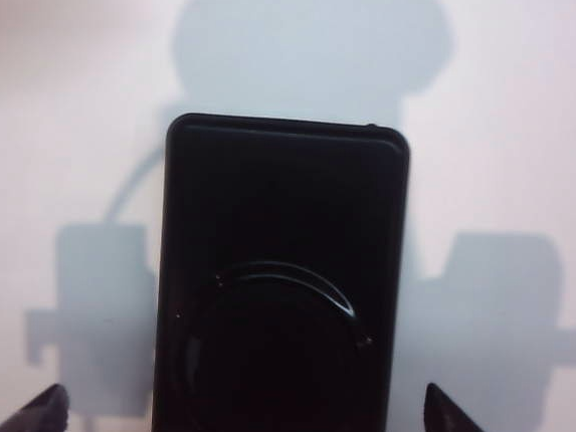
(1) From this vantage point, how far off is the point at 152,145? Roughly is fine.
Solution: Approx. 15 centimetres.
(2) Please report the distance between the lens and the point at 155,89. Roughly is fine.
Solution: Approx. 15 centimetres.
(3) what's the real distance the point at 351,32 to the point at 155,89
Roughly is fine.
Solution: Approx. 6 centimetres.
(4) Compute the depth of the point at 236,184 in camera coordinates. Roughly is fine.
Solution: Approx. 13 centimetres.
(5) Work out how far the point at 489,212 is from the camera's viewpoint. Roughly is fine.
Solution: Approx. 14 centimetres.
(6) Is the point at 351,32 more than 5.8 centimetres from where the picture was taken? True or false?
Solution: True.
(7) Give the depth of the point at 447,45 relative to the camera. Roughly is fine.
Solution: Approx. 14 centimetres.
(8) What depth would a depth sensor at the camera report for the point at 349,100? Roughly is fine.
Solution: Approx. 14 centimetres.
